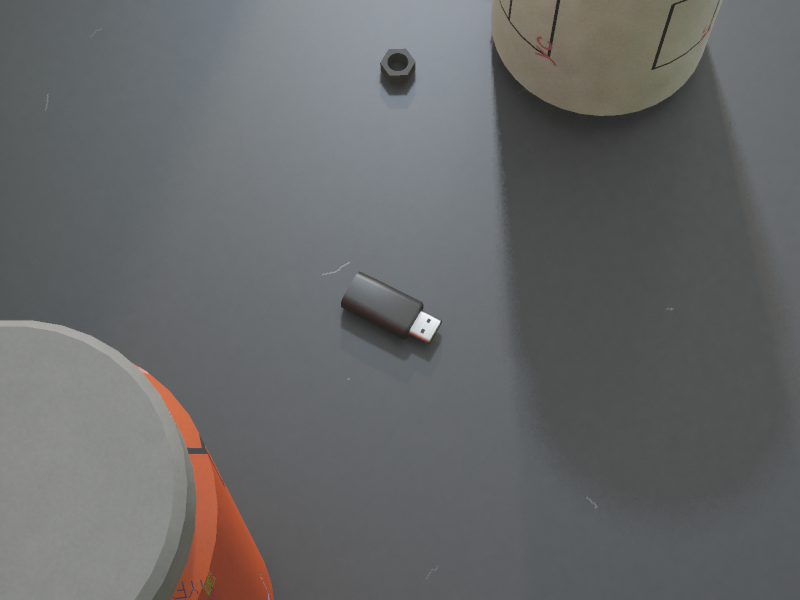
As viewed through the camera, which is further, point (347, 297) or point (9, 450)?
point (347, 297)

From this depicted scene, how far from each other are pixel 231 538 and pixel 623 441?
147 mm

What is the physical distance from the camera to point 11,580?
22.6 cm

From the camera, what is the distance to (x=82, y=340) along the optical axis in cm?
24.2

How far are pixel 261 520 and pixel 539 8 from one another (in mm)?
162

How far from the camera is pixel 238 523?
289mm

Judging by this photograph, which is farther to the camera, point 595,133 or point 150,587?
point 595,133

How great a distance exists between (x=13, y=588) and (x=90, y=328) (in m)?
0.176

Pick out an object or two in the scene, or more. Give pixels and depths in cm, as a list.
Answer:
- plug (389, 309): 38.8 cm

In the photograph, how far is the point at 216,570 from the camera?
0.254 m

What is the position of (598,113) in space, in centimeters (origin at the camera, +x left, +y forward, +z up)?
(-6.1, 41.2, 5.7)

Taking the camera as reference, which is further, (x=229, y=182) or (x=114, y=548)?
(x=229, y=182)

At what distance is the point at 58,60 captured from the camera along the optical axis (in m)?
0.429

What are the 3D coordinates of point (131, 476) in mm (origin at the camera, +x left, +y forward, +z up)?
(46, 232, -30)

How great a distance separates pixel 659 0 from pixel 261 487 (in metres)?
0.172

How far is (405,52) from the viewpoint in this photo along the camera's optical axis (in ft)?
1.389

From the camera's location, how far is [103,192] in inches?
16.19

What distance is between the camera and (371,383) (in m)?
0.388
